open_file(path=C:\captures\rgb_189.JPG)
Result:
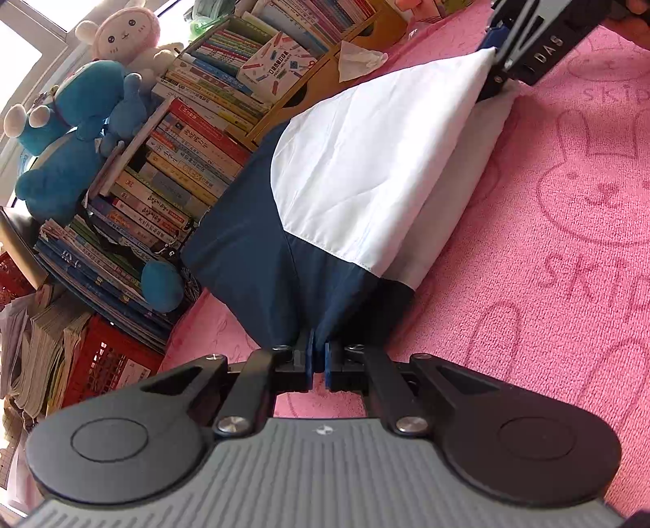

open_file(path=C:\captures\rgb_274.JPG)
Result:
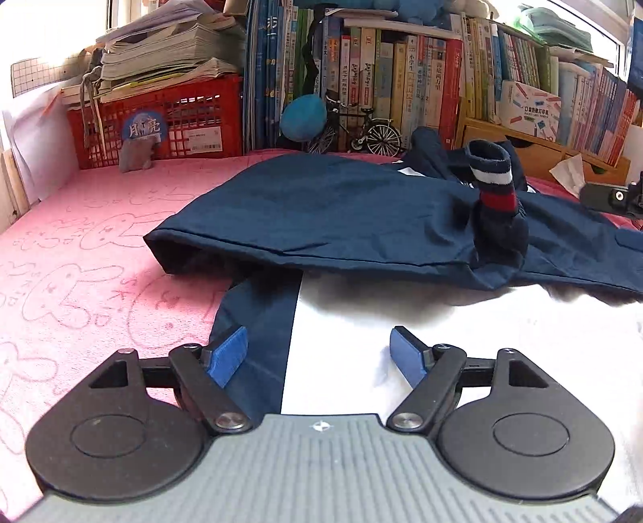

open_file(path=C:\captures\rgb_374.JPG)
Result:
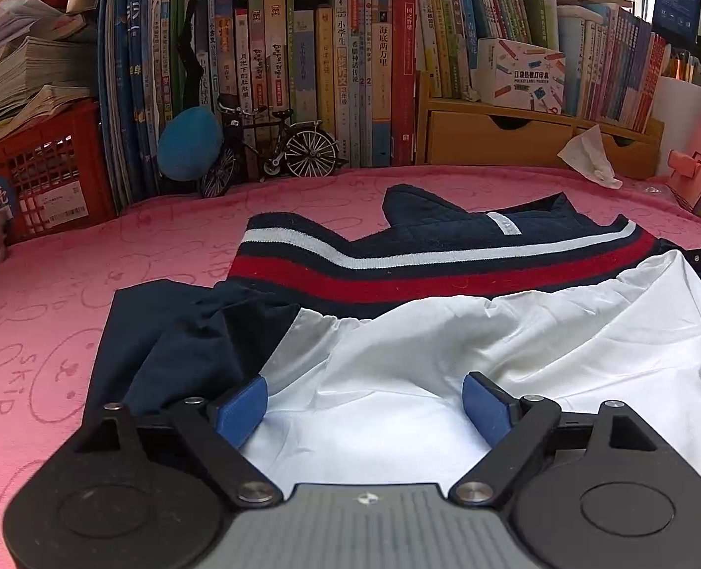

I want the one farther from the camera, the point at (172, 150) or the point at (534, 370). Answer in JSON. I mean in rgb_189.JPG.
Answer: {"answer": "point at (172, 150)"}
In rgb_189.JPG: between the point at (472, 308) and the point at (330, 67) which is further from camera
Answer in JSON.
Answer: {"answer": "point at (330, 67)"}
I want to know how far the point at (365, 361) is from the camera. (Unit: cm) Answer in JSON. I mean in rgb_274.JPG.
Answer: {"answer_cm": 13.5}
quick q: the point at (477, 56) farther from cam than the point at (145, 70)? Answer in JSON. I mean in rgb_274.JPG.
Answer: {"answer": true}
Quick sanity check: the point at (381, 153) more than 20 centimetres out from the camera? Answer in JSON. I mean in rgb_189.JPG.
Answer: {"answer": false}
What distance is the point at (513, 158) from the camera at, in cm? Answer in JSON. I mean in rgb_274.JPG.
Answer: {"answer_cm": 33.6}
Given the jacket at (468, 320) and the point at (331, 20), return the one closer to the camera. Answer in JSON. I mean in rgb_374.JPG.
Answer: {"answer": "jacket at (468, 320)"}
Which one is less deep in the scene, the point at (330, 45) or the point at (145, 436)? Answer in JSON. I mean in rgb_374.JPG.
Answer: {"answer": "point at (145, 436)"}
